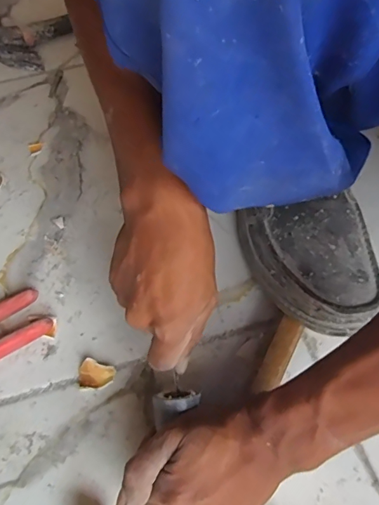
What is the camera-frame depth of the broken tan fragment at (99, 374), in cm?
36.9
